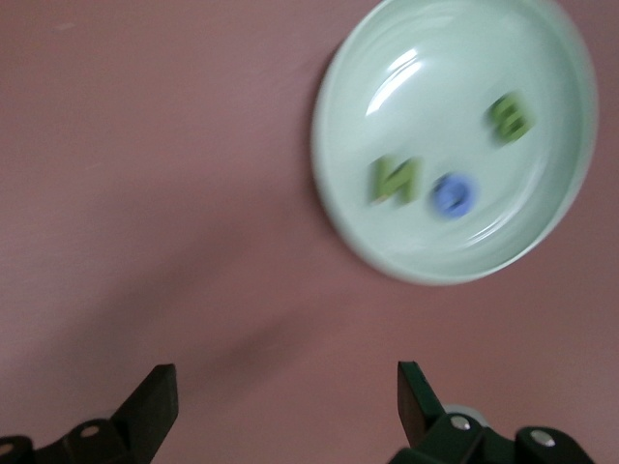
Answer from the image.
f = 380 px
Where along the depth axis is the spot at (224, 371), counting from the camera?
It's about 27.9 centimeters away.

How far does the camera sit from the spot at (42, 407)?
I'd estimate 26.2 centimeters.

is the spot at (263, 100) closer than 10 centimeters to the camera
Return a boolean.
False

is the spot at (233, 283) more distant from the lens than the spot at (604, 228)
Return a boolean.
False

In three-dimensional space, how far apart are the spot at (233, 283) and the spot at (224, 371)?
It comes to 6.9 centimeters.

